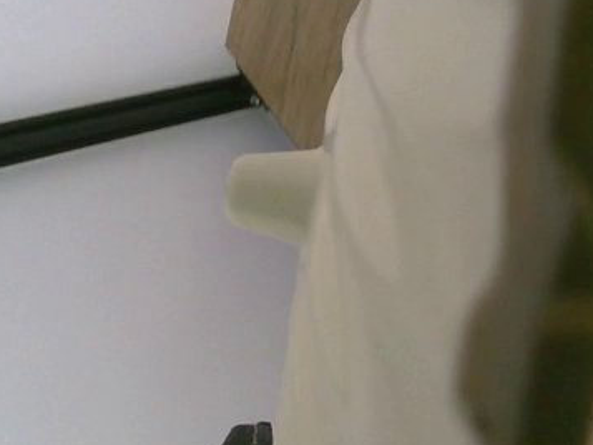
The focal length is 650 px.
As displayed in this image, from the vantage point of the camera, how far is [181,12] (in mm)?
600

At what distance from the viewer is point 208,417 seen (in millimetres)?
497

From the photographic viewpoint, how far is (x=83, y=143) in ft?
2.026

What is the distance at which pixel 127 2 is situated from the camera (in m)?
0.558

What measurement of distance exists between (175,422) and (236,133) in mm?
312

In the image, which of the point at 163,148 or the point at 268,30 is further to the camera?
the point at 163,148

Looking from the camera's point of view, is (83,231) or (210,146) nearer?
(83,231)

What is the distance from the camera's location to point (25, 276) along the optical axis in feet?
1.734

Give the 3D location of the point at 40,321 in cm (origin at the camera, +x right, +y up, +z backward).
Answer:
(-20.1, -7.8, -50.9)

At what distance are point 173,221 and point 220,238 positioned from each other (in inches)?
1.77

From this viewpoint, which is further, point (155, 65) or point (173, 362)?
point (155, 65)

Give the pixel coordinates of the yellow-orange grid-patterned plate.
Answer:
[417, 249]

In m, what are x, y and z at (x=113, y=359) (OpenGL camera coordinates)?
(-0.142, -0.107, -0.505)

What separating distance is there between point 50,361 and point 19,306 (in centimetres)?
5.5

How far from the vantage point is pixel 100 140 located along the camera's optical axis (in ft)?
2.053

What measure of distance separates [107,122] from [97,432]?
292mm

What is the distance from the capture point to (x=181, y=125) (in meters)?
0.669

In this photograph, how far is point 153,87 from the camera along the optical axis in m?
0.655
